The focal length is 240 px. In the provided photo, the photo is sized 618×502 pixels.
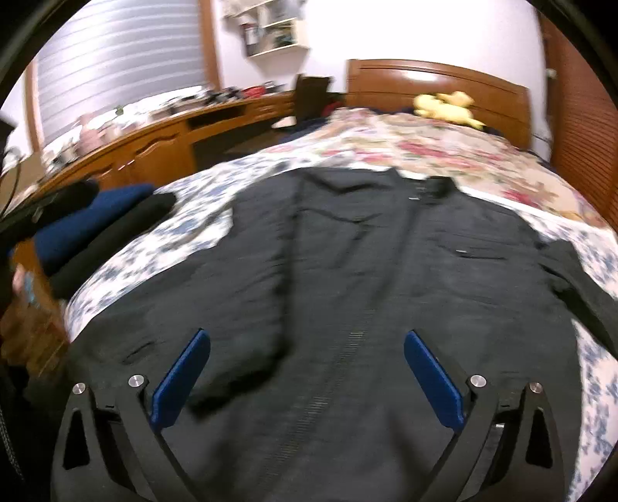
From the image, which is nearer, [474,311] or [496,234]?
[474,311]

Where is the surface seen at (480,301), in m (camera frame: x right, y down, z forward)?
(0.191, 0.043, 0.214)

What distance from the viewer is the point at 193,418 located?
5.93 inches

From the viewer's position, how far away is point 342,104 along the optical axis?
1535 mm

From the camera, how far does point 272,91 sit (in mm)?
1763

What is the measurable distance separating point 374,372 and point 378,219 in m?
0.264

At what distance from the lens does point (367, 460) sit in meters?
0.123

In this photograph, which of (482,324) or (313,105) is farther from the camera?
(313,105)

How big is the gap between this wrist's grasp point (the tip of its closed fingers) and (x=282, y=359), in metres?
0.090

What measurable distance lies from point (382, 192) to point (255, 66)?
2043 mm

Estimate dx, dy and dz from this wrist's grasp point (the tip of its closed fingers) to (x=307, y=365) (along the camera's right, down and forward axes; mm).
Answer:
(0, 52, 68)

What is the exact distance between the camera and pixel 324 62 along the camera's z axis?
146.2 centimetres

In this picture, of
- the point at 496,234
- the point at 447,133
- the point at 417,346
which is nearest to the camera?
the point at 417,346

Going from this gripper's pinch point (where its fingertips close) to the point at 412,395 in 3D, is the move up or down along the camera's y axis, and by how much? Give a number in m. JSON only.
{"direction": "down", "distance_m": 0.069}

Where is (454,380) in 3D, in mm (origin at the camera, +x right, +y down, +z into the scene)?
(53, 43, 68)

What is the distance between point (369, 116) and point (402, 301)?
145.6 centimetres

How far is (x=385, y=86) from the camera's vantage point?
131.5 centimetres

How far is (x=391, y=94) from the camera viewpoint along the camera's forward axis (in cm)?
132.1

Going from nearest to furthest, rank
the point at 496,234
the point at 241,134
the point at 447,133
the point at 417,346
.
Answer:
the point at 417,346 < the point at 496,234 < the point at 447,133 < the point at 241,134

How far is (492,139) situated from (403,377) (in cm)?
147.7

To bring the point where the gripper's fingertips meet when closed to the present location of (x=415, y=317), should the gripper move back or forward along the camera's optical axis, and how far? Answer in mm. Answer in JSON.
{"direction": "forward", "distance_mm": 88}

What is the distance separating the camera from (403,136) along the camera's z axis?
3.365 feet

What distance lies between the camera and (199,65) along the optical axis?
122.5 centimetres

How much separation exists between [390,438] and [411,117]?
1611 mm

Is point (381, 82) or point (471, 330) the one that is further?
point (381, 82)

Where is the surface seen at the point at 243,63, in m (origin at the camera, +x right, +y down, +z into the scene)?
(-0.528, -1.677, 1.501)

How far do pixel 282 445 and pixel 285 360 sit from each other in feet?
0.255
